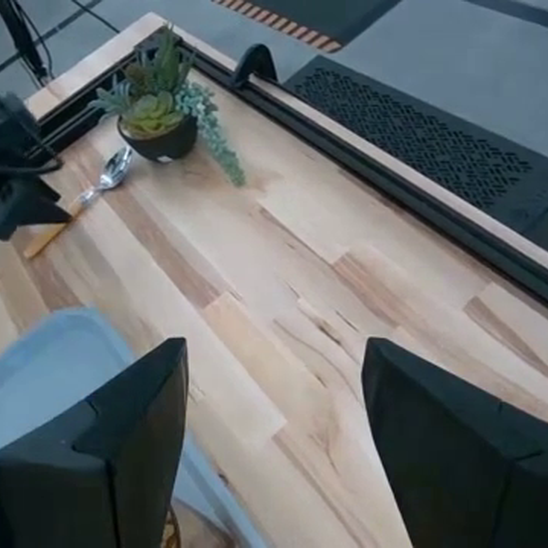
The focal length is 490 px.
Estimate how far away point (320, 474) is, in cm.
40.1
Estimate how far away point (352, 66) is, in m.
1.933
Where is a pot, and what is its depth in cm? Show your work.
Pixel: (168, 146)
Opposite edges: (126, 142), (195, 138)
Span in pixels = √((195 - 126)² + (142 - 138)²) = 69 px
Real span ≈ 8.6 cm
Distance = focal length · real span / span in pixels = 490 · 8.6 / 69 = 61.1 cm
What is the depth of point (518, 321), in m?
0.416
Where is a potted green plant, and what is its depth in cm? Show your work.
Pixel: (165, 107)
Opposite edges: (129, 64), (239, 184)
Span in pixels = √((239 - 129)² + (184 - 64)²) = 163 px
Real span ≈ 20.4 cm
Distance = focal length · real span / span in pixels = 490 · 20.4 / 163 = 61.3 cm
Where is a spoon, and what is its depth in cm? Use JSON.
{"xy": [117, 166], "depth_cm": 66.1}
